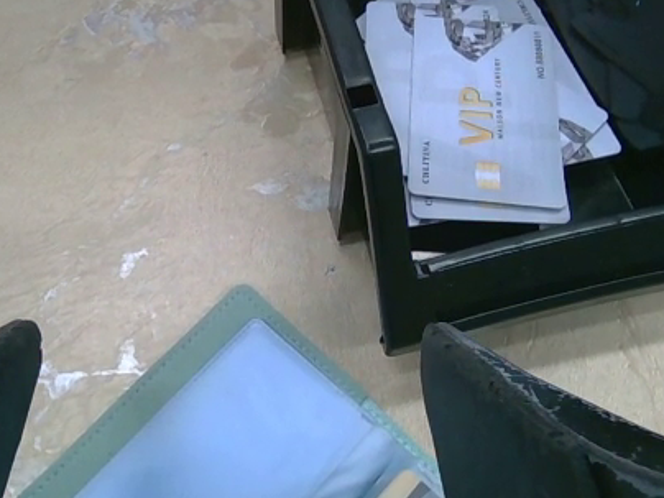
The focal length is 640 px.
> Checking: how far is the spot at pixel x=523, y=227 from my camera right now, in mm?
228 millimetres
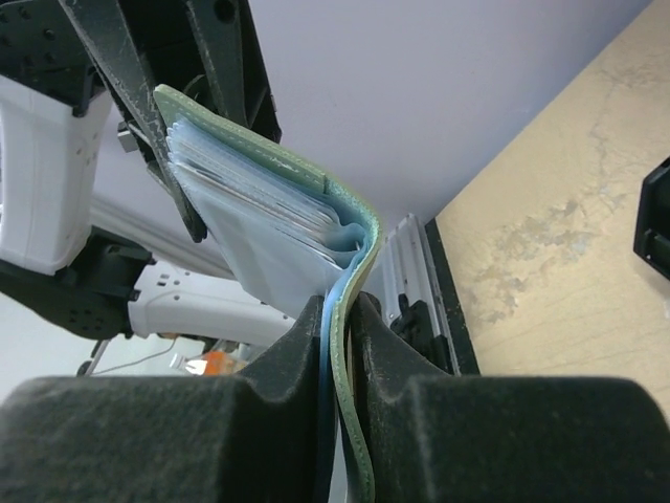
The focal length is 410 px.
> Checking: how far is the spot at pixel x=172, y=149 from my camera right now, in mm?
122 millimetres
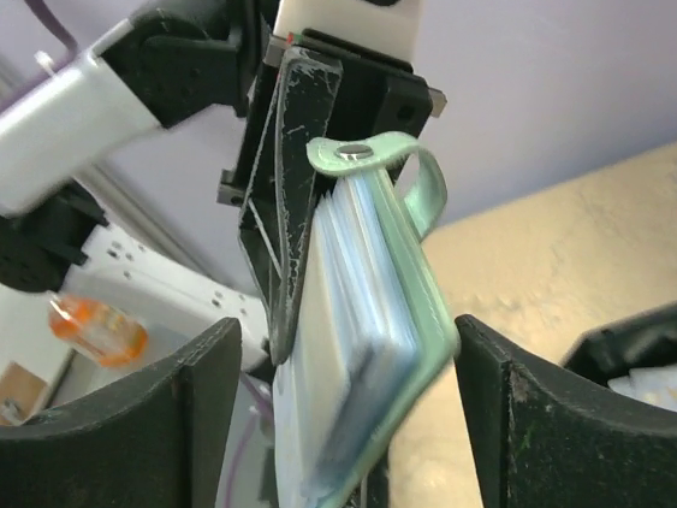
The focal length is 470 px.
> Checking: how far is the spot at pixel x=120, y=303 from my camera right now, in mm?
439 millimetres
